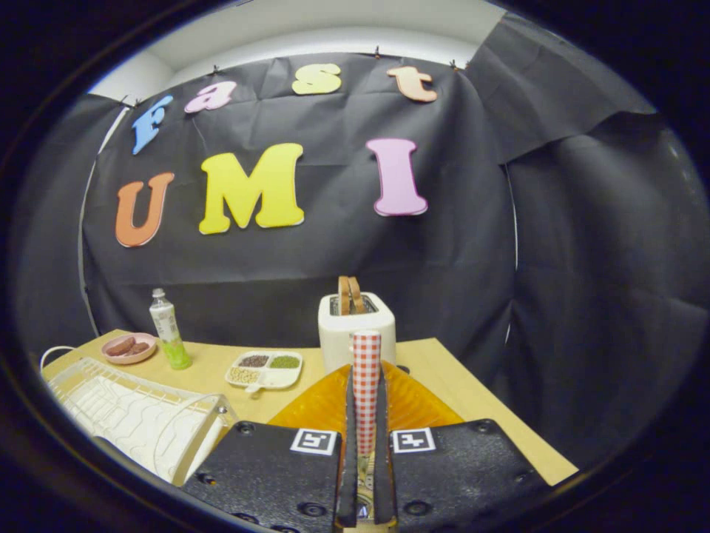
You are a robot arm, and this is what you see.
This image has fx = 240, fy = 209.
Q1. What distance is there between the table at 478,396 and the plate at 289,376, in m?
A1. approx. 0.36 m

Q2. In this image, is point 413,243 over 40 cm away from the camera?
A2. yes

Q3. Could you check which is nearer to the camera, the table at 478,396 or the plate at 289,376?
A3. the table

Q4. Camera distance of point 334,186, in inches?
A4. approx. 26 in

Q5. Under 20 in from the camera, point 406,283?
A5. no

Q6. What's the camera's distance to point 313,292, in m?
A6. approx. 0.68 m

